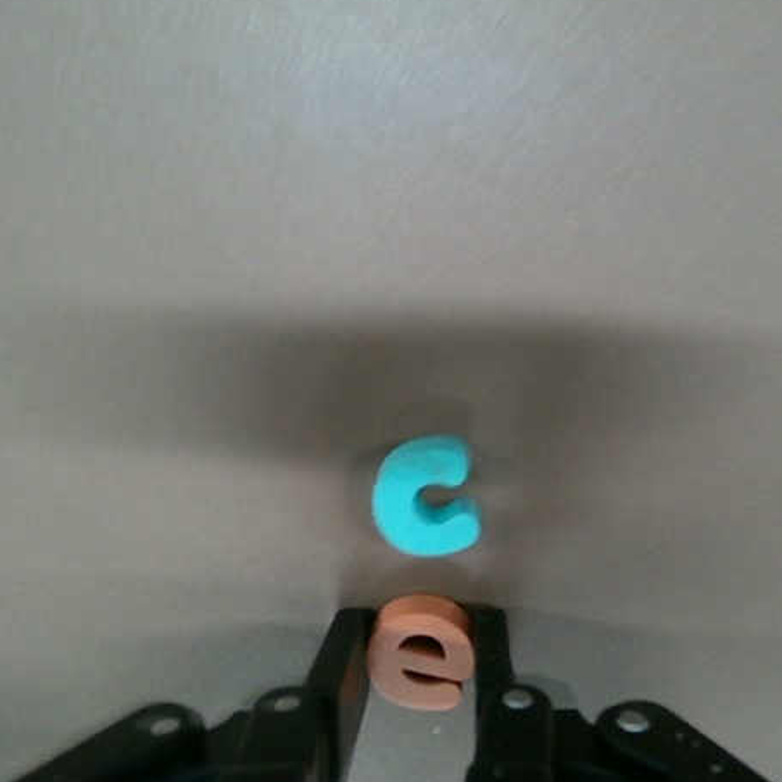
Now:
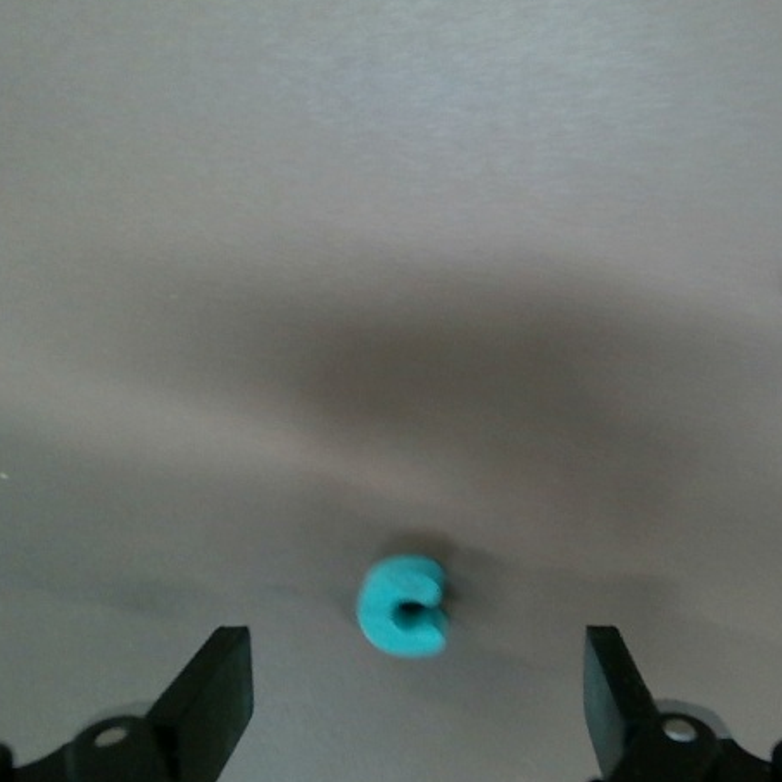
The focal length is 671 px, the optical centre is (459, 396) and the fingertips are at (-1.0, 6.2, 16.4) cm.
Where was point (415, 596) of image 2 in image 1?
[438, 478]
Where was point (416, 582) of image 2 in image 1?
[437, 460]
